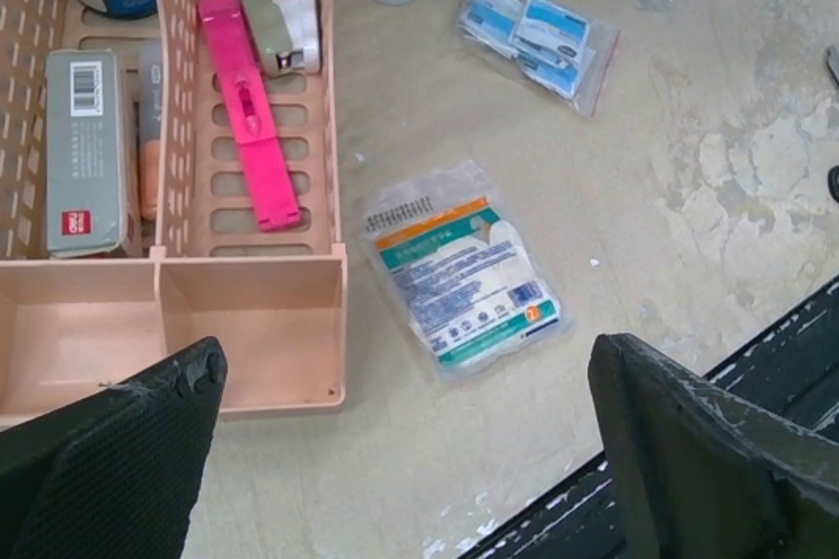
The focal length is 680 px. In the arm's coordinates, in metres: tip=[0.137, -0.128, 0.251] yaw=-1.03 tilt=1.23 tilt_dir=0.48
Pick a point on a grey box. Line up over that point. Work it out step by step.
Grey box: pixel (91, 228)
Going straight down, the gripper lands at: (360, 447)
Offset right in the picture ≈ -0.138 m
Offset up in the picture ≈ 0.093 m
Picture right, in the arm's axes = (cos(yaw), sin(yaw)) = (cos(-1.03), sin(-1.03)) = (0.515, -0.857)
Picture up, in the arm's axes = (-sin(yaw), cos(yaw)) = (0.857, 0.515)
Move = offset right × picture right + offset up × picture up = -0.138 × (0.515, -0.857) + 0.093 × (0.857, 0.515) = (0.009, 0.166) m
Target = tip + move = (0.137, -0.128) + (0.009, 0.166) = (0.146, 0.038) m
Length of the move = √(0.009² + 0.166²) = 0.166 m
Lined up to begin with (within 0.02 m)? 0.166 ≥ 0.02, so no
